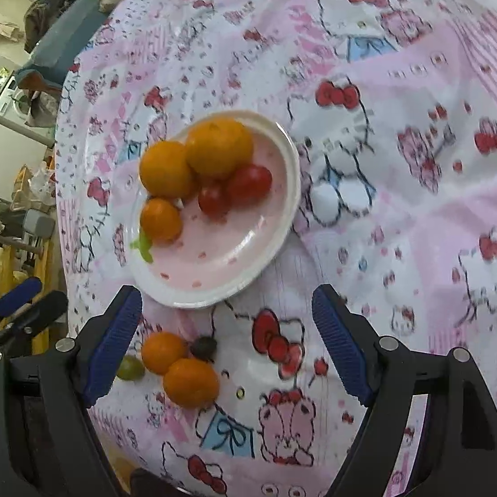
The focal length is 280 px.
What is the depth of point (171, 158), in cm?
25.7
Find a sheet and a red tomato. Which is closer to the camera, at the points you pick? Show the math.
Sheet: at (422, 60), depth ≈ 16.2 cm
Red tomato: at (251, 183), depth ≈ 22.5 cm
Compare the depths: 16.2 < 22.5
Answer: sheet
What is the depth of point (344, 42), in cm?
21.8
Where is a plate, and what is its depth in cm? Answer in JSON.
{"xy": [214, 259], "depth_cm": 24.6}
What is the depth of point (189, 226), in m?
0.277
